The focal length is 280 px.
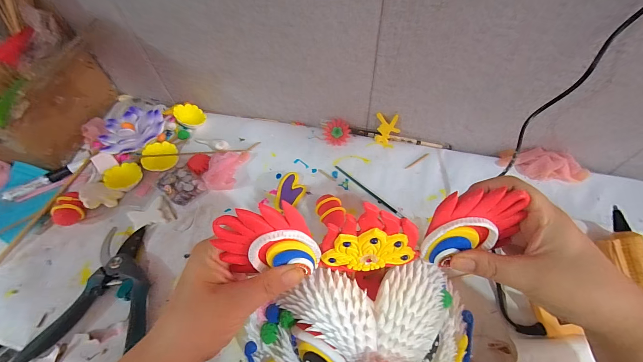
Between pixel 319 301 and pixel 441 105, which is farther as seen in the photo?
pixel 441 105

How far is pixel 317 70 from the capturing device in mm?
433

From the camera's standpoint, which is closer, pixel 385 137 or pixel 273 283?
pixel 273 283

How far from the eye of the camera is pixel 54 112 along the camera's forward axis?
46.8 centimetres

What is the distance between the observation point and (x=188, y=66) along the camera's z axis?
1.617ft

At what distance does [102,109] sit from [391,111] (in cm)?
56.7

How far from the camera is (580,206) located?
0.42 metres

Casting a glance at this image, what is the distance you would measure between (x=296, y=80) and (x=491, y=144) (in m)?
0.34

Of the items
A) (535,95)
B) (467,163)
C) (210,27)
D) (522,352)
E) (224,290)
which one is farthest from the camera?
(467,163)

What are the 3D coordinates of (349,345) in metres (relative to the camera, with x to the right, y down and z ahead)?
(0.021, 0.127, 0.217)

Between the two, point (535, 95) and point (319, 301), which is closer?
point (319, 301)

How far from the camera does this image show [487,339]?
0.33 meters

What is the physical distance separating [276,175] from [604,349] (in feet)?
1.36

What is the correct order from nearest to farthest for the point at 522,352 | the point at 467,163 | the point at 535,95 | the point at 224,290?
the point at 224,290 → the point at 522,352 → the point at 535,95 → the point at 467,163

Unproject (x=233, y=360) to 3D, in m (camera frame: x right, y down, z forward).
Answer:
(-0.102, 0.207, 0.323)

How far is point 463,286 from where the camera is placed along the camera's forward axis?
1.182ft

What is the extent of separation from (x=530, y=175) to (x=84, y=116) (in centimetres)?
78.5

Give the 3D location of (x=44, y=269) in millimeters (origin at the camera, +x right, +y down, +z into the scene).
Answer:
(-389, 125, 393)

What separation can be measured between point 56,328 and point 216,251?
0.993 ft

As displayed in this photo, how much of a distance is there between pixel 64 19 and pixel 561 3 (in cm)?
71.5

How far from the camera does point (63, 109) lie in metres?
0.48

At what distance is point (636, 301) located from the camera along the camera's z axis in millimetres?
176

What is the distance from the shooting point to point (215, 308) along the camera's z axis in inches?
7.65
